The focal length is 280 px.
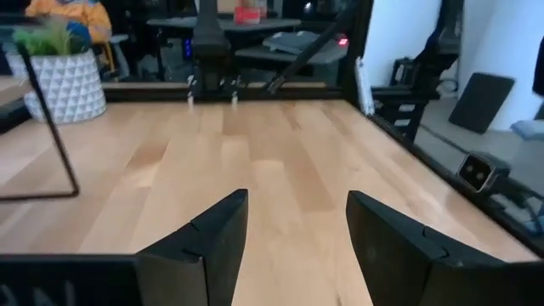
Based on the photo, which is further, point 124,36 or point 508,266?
point 124,36

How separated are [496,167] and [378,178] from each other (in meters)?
0.143

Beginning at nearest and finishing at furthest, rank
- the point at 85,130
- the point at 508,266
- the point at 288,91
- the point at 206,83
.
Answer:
the point at 508,266 → the point at 85,130 → the point at 206,83 → the point at 288,91

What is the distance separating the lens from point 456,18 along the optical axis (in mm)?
692

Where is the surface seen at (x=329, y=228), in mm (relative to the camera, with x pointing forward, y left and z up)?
(315, -63, -83)

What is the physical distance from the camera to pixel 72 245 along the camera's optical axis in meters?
0.277

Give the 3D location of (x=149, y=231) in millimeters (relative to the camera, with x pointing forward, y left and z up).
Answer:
(298, 136, -83)

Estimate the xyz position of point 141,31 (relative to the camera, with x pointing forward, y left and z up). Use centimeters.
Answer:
(258.8, 126.0, 117.5)

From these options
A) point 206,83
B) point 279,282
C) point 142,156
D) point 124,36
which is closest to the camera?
point 279,282

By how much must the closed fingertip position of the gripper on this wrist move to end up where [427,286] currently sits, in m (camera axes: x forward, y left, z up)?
(-0.050, -0.023, -0.009)

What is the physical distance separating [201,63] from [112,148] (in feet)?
0.992

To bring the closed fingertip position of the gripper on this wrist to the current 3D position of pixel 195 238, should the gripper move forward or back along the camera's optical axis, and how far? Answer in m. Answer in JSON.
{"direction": "back", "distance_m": 0.043}

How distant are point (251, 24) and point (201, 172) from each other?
3.004 feet

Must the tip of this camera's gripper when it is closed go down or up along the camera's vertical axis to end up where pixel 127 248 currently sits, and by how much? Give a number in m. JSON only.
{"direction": "down", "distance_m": 0.075}

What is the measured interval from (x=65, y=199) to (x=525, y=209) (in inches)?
21.91

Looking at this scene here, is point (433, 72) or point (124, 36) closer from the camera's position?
point (433, 72)

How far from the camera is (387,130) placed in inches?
22.56

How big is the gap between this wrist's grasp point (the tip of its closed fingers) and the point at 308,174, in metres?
0.306

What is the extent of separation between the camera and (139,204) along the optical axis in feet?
1.107

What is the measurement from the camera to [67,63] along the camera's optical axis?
1.628 feet

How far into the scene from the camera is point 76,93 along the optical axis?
0.524 meters

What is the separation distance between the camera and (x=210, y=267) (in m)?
0.061

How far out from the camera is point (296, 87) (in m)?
0.751

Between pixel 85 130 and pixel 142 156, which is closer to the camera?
pixel 142 156

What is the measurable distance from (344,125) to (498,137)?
3063 millimetres

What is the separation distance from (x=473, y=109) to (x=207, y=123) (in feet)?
10.960

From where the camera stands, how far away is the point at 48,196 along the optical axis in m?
0.342
